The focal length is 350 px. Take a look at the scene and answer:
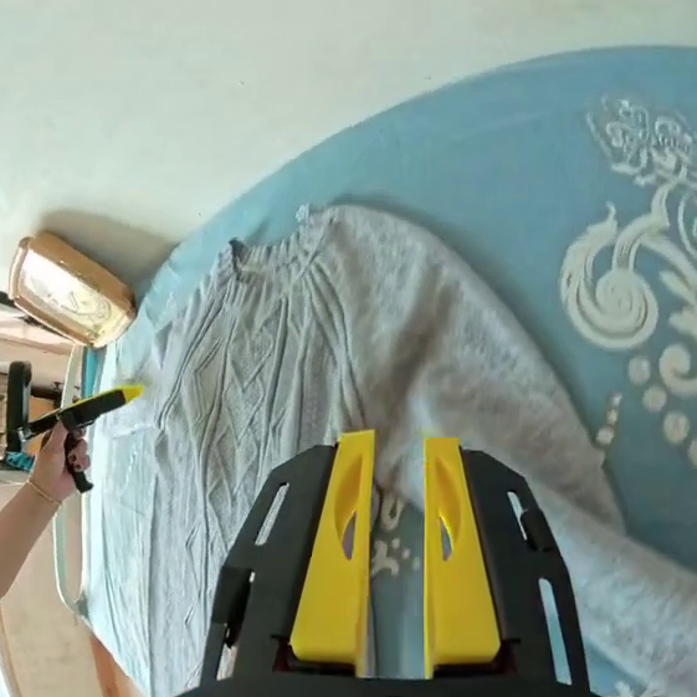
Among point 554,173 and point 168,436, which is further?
point 168,436

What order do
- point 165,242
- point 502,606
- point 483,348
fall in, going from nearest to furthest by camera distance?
point 502,606 < point 483,348 < point 165,242

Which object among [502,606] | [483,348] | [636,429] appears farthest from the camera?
[483,348]

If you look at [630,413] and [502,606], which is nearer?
[502,606]

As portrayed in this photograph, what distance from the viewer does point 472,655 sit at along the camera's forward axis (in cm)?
4.4

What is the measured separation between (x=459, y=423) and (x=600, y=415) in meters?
0.087

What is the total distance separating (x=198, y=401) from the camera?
41.4 cm

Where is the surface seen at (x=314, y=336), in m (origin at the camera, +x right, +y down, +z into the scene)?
(-0.029, -0.011, 0.312)

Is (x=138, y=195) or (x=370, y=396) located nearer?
(x=370, y=396)

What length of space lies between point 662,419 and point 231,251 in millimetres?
477

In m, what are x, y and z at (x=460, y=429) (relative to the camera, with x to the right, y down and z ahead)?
(0.070, 0.049, 0.206)

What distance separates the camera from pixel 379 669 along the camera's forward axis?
7.24 inches

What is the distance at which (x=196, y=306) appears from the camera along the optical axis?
489 mm

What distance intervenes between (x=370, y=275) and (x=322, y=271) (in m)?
0.055

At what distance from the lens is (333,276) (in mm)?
316

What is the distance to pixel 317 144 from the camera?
1.457 feet

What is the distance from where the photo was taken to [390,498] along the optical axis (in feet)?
0.755

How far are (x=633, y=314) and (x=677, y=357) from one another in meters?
0.037

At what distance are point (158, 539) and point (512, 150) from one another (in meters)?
0.633

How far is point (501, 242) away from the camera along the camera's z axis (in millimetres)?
241

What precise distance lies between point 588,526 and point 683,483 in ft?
0.205

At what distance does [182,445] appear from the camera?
0.423 metres

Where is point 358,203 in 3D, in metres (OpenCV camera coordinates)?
(0.007, -0.148, 0.349)
